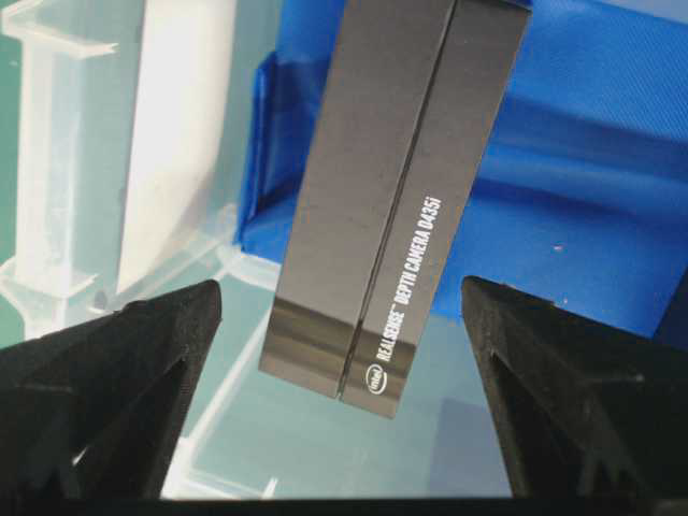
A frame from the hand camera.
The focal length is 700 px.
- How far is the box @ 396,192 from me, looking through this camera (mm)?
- I'd estimate 217 millimeters.
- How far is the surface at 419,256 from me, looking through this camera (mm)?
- I'd estimate 224 millimeters.
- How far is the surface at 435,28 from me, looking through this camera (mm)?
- I'd estimate 198 millimeters.
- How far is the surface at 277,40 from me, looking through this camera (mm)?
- I'd estimate 288 millimeters.
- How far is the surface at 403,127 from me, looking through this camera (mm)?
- I'd estimate 209 millimeters.
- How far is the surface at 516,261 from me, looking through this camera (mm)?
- I'd estimate 308 millimeters.
